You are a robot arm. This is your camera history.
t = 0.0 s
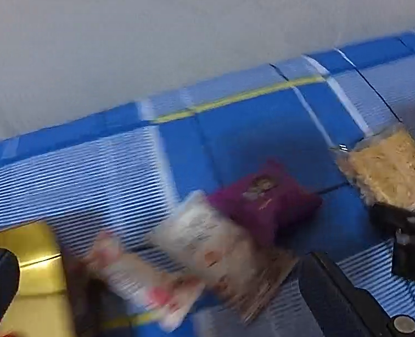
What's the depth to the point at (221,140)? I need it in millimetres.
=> 270 mm.
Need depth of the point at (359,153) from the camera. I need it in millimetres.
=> 229 mm.
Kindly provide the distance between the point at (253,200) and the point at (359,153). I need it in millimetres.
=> 90 mm.
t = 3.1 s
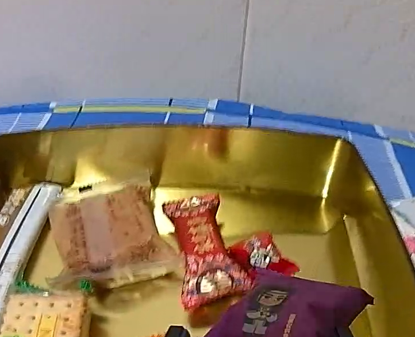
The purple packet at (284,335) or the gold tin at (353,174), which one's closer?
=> The purple packet.
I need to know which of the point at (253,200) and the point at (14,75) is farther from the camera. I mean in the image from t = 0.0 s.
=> The point at (14,75).
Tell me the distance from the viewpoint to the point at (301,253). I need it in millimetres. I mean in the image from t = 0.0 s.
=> 212 mm.
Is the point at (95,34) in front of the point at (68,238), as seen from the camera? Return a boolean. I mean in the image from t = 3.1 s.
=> False
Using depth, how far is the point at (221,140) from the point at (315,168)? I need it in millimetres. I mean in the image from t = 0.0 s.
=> 79 mm.
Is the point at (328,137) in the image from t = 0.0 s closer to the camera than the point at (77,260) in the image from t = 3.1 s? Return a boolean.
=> False
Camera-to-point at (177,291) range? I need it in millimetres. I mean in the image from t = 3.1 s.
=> 189 mm.
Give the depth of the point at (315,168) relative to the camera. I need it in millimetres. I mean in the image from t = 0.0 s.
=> 248 mm.
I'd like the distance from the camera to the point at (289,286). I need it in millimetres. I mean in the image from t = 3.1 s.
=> 118 mm.
